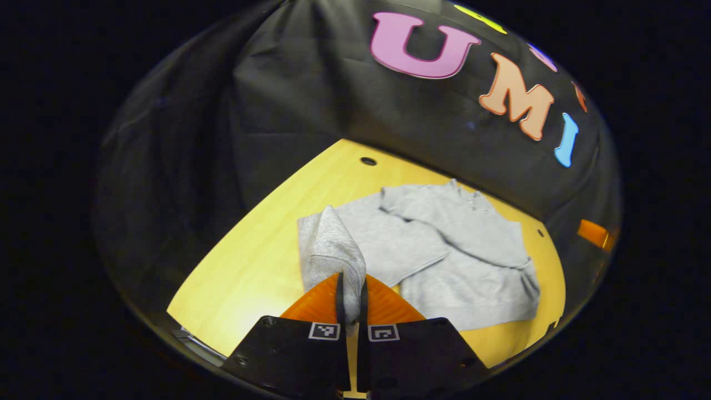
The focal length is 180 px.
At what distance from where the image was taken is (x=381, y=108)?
0.48 metres

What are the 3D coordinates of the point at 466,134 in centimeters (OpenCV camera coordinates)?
(34.9, -25.0, 44.0)

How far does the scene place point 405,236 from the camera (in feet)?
0.96

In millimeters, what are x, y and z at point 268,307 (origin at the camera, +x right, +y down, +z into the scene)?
(-102, 138, 158)

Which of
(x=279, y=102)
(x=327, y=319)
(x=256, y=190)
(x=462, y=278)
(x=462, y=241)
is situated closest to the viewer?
(x=327, y=319)

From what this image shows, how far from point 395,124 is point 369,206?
34.7cm

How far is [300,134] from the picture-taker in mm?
547

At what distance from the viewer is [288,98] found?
1.464ft

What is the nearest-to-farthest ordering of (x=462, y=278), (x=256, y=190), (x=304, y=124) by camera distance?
1. (x=462, y=278)
2. (x=304, y=124)
3. (x=256, y=190)

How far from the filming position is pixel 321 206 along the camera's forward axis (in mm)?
321

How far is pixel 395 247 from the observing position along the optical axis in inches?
10.73

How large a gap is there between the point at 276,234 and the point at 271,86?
517mm

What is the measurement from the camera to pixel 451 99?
38.3cm

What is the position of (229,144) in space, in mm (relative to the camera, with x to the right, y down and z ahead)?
(-446, -239, 482)

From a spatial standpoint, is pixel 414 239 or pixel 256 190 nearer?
pixel 414 239

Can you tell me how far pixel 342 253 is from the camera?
0.503 feet

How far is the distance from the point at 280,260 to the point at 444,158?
0.57 meters

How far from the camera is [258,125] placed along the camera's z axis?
0.48m

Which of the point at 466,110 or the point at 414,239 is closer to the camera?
the point at 414,239

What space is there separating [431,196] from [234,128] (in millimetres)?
657

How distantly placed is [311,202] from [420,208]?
0.22 m

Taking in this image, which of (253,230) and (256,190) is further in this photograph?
(256,190)

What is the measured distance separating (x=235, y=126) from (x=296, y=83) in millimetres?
264
